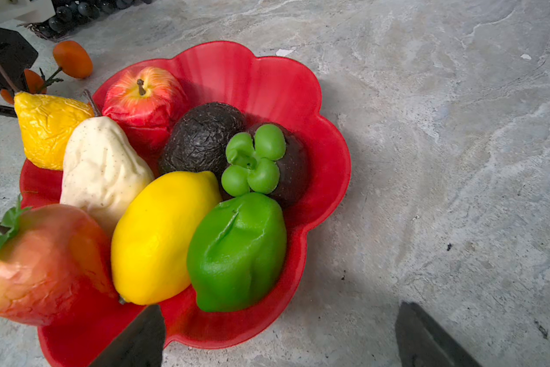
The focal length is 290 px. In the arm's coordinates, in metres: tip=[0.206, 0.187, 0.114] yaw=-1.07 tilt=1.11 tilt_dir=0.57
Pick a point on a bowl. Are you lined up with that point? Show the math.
Bowl: pixel (301, 98)
Going straight down, the gripper lands at: (301, 351)
Offset right in the picture ≈ 0.011 m
Offset up in the picture ≈ 0.165 m
Picture right, in the arm's axes = (cos(yaw), sin(yaw)) = (cos(-1.07), sin(-1.07)) = (0.480, -0.877)
Picture up, in the arm's axes = (-sin(yaw), cos(yaw)) = (0.877, 0.480)
Move = offset right × picture right + offset up × picture up = 0.011 × (0.480, -0.877) + 0.165 × (0.877, 0.480) = (0.150, 0.070) m
Goal = tip + move = (0.206, 0.187) + (0.150, 0.070) = (0.356, 0.257) m
Distance to move = √(0.150² + 0.070²) = 0.166 m
Lined up (within 0.02 m)? 0.166 ≥ 0.02, so no
